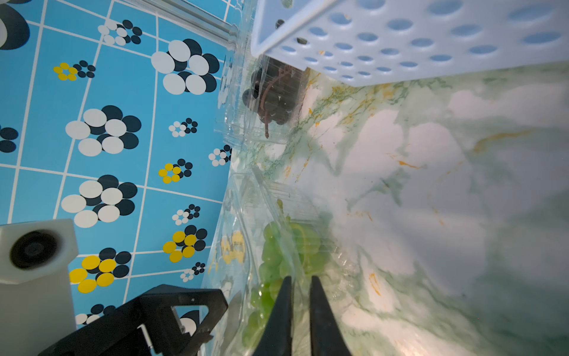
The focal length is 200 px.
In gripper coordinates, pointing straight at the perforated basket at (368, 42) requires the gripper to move up.
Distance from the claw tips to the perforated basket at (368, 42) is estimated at 0.110 metres.
